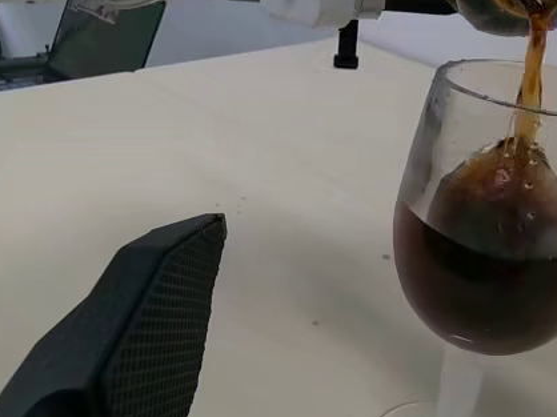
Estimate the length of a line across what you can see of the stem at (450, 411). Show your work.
True size ~ 1.5 cm
Opposite edges: (437, 408), (471, 416)
Apparent size = sqrt((471 - 437)**2 + (416 - 408)**2) = 35 px
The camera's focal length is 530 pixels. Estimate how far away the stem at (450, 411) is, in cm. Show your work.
Distance = focal length * true size / apparent size = 530 * 1.5 / 35 = 22.7 cm
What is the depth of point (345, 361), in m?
0.284
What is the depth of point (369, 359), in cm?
28.8
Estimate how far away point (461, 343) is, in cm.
16.7
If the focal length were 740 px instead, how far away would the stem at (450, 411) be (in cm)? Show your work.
Distance = focal length * true size / apparent size = 740 * 1.5 / 35 = 31.7 cm
